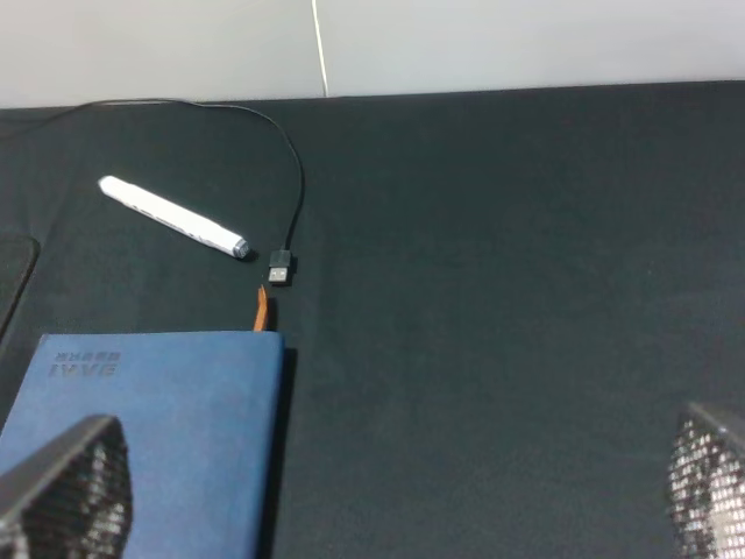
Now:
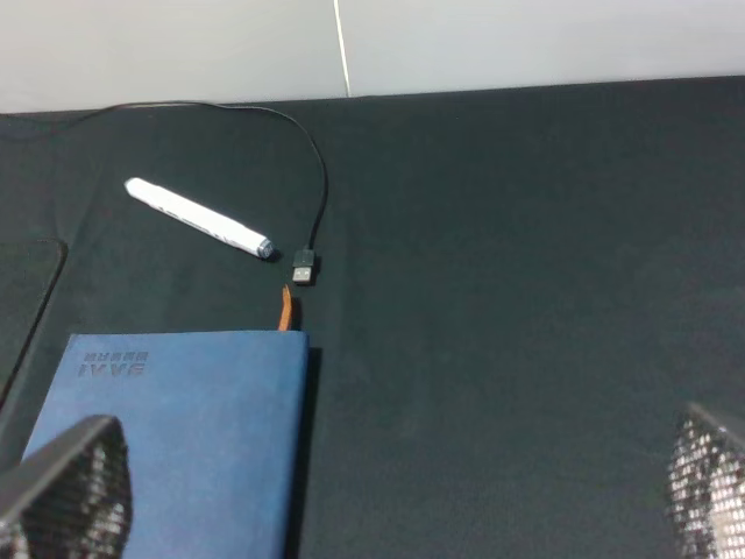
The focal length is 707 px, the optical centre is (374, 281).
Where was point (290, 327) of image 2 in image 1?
[265, 328]
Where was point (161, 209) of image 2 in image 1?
[135, 207]
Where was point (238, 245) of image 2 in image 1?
[213, 244]
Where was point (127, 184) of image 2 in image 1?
[101, 182]
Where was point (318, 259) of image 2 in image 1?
[294, 259]
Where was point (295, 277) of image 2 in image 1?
[270, 277]
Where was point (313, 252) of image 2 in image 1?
[290, 252]
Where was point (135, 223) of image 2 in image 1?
[109, 221]
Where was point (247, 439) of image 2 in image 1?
[220, 441]
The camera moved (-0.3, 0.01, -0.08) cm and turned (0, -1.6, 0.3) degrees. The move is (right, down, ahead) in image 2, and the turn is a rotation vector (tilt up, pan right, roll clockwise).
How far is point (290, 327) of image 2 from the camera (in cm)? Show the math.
Same point in image 1: (265, 328)
Lens distortion: small
Corrected for the turn = (265, 328) rotated by (0, 1.6, -0.3) degrees = (285, 328)
Parallax in x = 285 - 290 = -5 px, too small to triangulate
Depth ≈ 48.2 cm
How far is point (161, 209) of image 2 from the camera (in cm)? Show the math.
Same point in image 1: (135, 207)
Lens distortion: small
Corrected for the turn = (135, 207) rotated by (0, 1.6, -0.3) degrees = (156, 209)
Parallax in x = 156 - 161 = -5 px, too small to triangulate
Depth ≈ 56.8 cm
